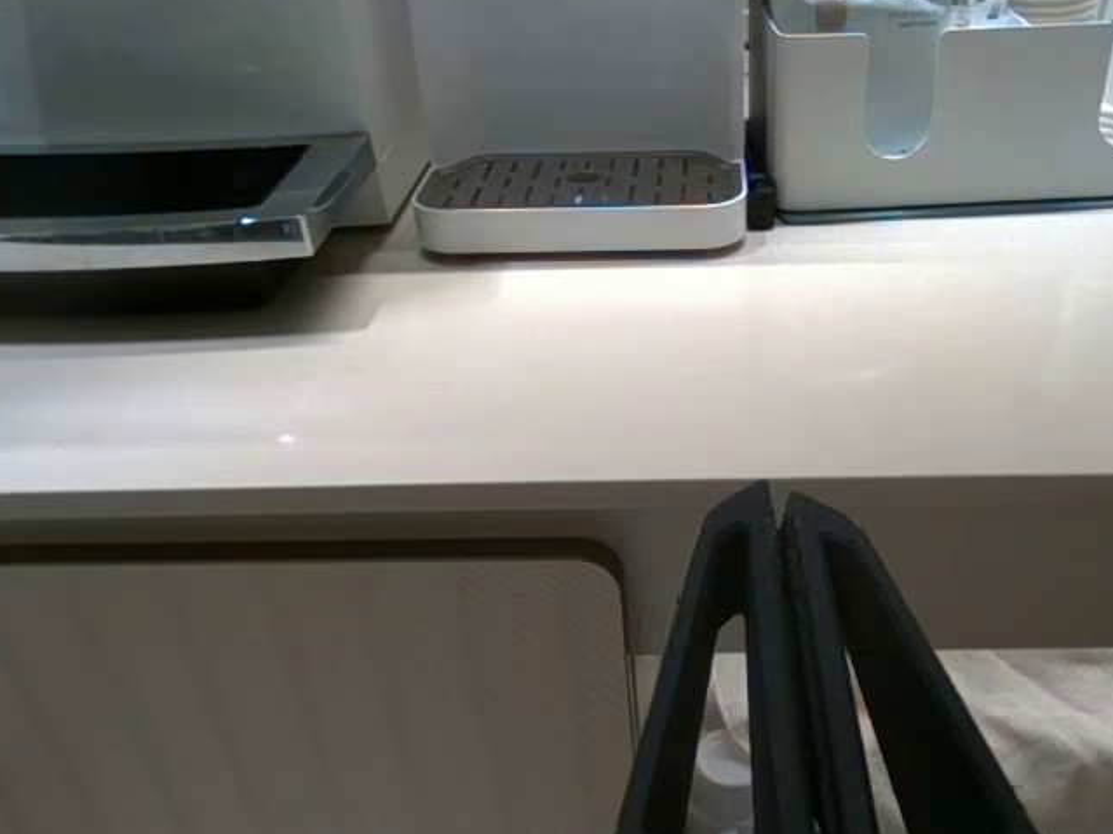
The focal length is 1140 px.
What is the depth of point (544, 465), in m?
0.475
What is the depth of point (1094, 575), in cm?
49.0
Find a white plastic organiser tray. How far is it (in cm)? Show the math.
Pixel: (1016, 147)
Endpoints: (1009, 28), (1017, 198)
Span in pixels = √((1017 − 1009)² + (198 − 28)²) = 170 px
Physical span ≈ 9.4 cm
Depth = focal length × physical span ÷ span in pixels = 1140 × 9.4 ÷ 170 = 63.0 cm
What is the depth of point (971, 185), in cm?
67.2
